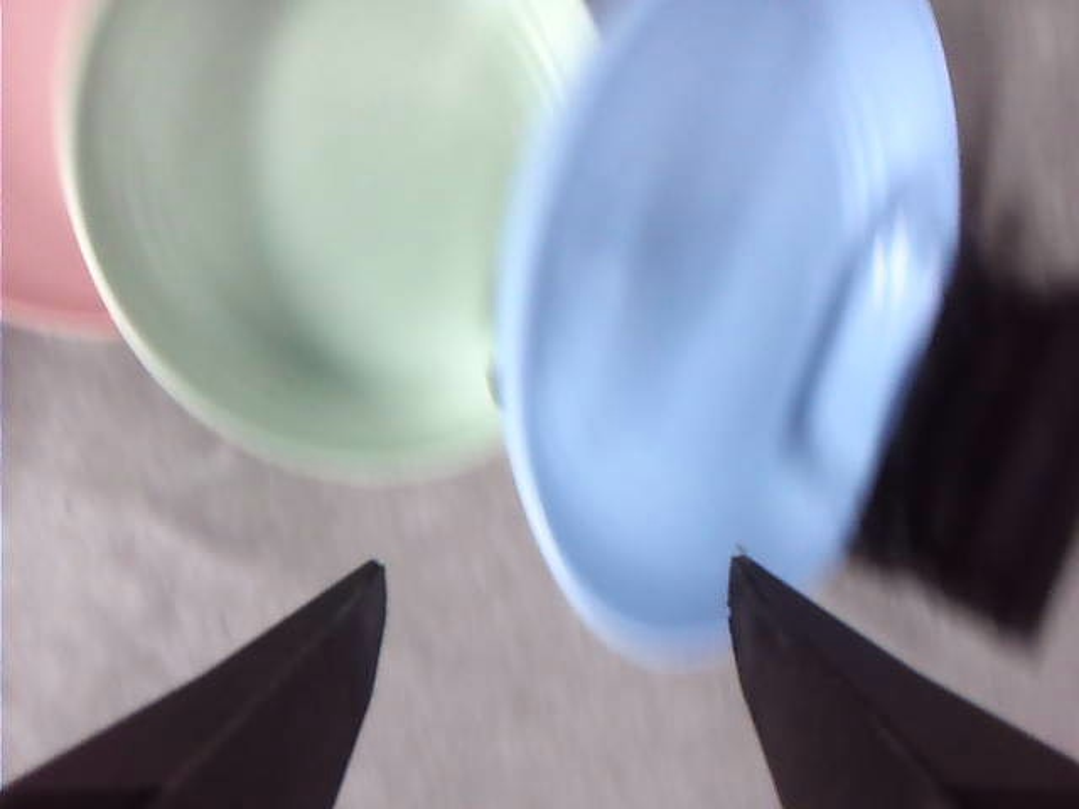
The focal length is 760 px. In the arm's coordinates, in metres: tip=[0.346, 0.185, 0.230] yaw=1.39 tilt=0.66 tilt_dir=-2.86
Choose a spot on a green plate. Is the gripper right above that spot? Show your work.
Green plate: at (290, 167)
Going straight down, the gripper lands at: (673, 577)
Gap right in the picture ≈ -0.126 m
Gap up in the picture ≈ 0.138 m
Picture right, in the arm's axes = (cos(yaw), sin(yaw)) = (cos(1.39), sin(1.39)) = (0.180, 0.984)
Picture up, in the arm's axes = (-sin(yaw), cos(yaw)) = (-0.984, 0.180)
Move = gap right × picture right + gap up × picture up = -0.126 × (0.180, 0.984) + 0.138 × (-0.984, 0.180) = (-0.158, -0.099) m
Goal = tip + move = (0.346, 0.185) + (-0.158, -0.099) = (0.188, 0.086) m
Length of the move = √((-0.158)² + (-0.099)²) = 0.186 m
Lined up (within 0.02 m)? 0.186 ≥ 0.02, so no
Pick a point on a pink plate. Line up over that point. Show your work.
Pink plate: at (36, 206)
Going straight down, the gripper lands at: (673, 577)
Gap right in the picture ≈ -0.253 m
Gap up in the picture ≈ 0.143 m
Picture right, in the arm's axes = (cos(yaw), sin(yaw)) = (cos(1.39), sin(1.39)) = (0.180, 0.984)
Picture up, in the arm's axes = (-sin(yaw), cos(yaw)) = (-0.984, 0.180)
Move = gap right × picture right + gap up × picture up = -0.253 × (0.180, 0.984) + 0.143 × (-0.984, 0.180) = (-0.186, -0.223) m
Goal = tip + move = (0.346, 0.185) + (-0.186, -0.223) = (0.160, -0.038) m
Length of the move = √((-0.186)² + (-0.223)²) = 0.290 m
Lined up before the move (within 0.02 m)? 0.290 ≥ 0.02, so no
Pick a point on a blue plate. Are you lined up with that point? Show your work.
Blue plate: at (735, 214)
Going straight down, the gripper lands at: (673, 577)
Gap right in the picture ≈ 0.022 m
Gap up in the picture ≈ 0.111 m
Picture right, in the arm's axes = (cos(yaw), sin(yaw)) = (cos(1.39), sin(1.39)) = (0.180, 0.984)
Picture up, in the arm's axes = (-sin(yaw), cos(yaw)) = (-0.984, 0.180)
Move = gap right × picture right + gap up × picture up = 0.022 × (0.180, 0.984) + 0.111 × (-0.984, 0.180) = (-0.105, 0.042) m
Goal = tip + move = (0.346, 0.185) + (-0.105, 0.042) = (0.241, 0.227) m
Length of the move = √((-0.105)² + 0.042²) = 0.113 m
Lined up (within 0.02 m)? 0.113 ≥ 0.02, so no
